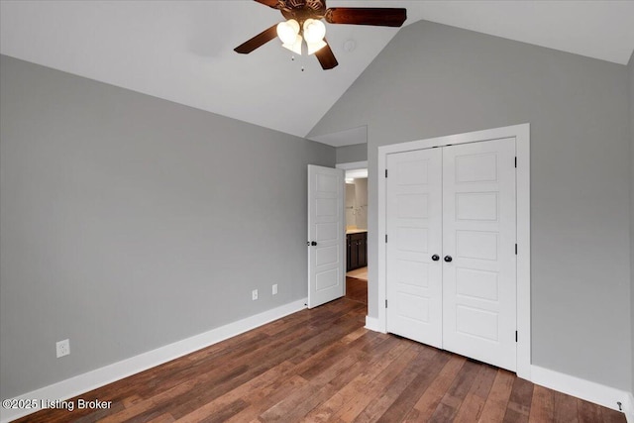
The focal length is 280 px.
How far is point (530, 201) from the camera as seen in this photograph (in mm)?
2365

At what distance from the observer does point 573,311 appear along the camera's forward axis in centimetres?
221

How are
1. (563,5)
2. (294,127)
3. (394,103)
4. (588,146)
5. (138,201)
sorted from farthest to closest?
1. (294,127)
2. (394,103)
3. (138,201)
4. (588,146)
5. (563,5)

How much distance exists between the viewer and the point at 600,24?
70.7 inches

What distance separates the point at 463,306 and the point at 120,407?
9.79ft

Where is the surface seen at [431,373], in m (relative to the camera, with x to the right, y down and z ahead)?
(1.00, 1.42, 2.46)

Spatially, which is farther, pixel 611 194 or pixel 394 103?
pixel 394 103

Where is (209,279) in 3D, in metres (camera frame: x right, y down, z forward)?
(-1.17, 0.74, 3.06)

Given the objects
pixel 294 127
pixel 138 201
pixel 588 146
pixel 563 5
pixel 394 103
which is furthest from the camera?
pixel 294 127

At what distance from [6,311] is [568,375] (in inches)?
164

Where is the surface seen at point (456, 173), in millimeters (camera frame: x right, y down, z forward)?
(1359, -368, 2748)

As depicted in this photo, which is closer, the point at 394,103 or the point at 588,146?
the point at 588,146

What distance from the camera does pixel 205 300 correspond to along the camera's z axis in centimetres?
303

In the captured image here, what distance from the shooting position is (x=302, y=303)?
4074 millimetres

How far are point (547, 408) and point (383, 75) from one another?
11.0 ft

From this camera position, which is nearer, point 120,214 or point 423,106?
point 120,214

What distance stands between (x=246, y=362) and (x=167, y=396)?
0.69 m

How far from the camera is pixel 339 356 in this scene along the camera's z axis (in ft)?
9.05

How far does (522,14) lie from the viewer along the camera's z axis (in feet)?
6.77

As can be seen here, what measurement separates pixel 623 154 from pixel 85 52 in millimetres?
4000

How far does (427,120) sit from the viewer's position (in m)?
2.93

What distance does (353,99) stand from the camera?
3529 mm

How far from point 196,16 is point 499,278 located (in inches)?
132
